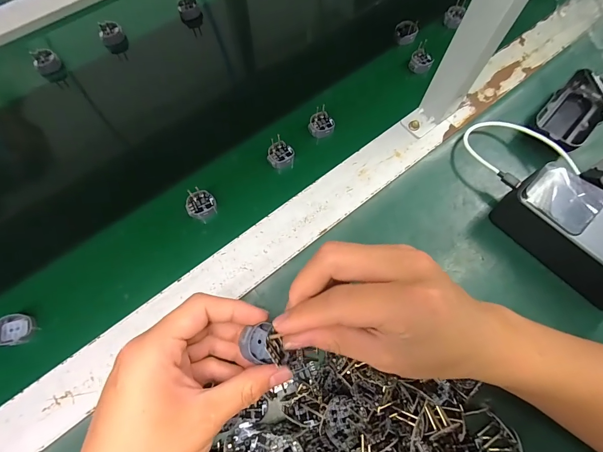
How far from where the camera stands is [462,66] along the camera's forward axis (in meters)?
0.299

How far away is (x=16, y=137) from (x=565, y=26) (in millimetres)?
1180

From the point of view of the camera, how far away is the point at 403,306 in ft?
0.522

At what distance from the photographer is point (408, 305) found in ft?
0.520

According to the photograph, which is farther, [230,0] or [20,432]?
[230,0]

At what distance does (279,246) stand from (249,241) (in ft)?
0.097

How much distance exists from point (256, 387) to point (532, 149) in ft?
1.185

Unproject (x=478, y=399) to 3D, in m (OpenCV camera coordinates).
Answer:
(0.147, 0.144, 0.273)

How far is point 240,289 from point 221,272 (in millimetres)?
25

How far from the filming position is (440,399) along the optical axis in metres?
0.243

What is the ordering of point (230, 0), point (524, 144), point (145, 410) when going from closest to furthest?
point (145, 410) < point (524, 144) < point (230, 0)

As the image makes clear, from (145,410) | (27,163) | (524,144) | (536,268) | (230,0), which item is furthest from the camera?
(27,163)

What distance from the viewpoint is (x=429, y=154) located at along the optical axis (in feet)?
1.159

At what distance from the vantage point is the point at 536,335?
0.205 metres

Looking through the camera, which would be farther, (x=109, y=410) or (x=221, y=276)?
(x=221, y=276)

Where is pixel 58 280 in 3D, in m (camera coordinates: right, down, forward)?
(-0.235, 0.053, 0.317)

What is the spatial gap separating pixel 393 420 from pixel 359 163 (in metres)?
0.235

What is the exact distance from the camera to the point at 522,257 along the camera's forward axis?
313 mm

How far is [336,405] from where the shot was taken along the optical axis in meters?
0.245

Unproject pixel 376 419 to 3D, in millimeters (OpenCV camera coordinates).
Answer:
(55, 143, 242)

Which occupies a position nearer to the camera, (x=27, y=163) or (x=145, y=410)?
(x=145, y=410)

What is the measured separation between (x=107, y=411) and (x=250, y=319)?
0.086 m

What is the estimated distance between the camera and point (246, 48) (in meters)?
0.659
